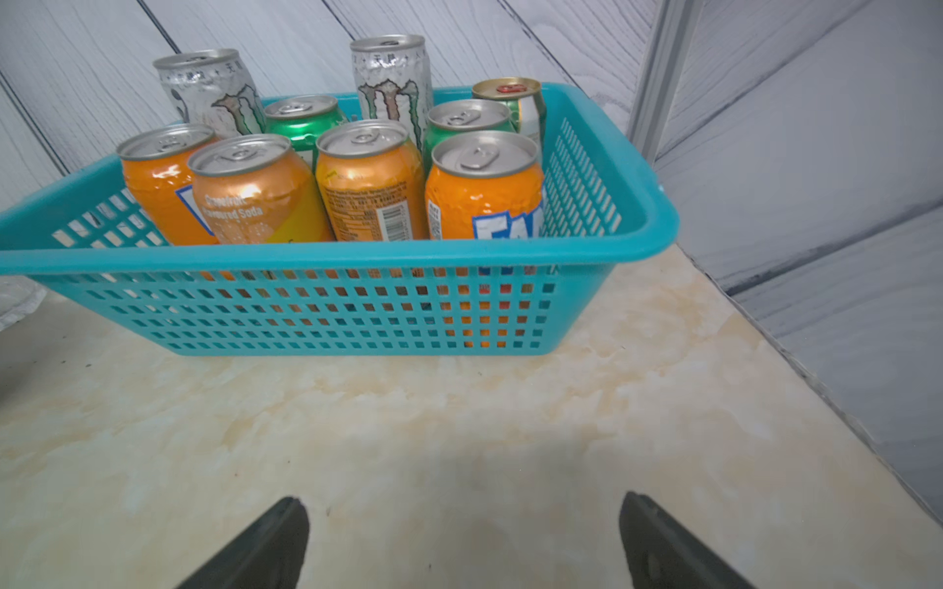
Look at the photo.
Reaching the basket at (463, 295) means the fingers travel 0.2 centimeters left, 1.7 centimeters up and 9.5 centimeters forward.
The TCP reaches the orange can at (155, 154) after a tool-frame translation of 18.8 centimeters left, 7.8 centimeters up and 15.2 centimeters forward.
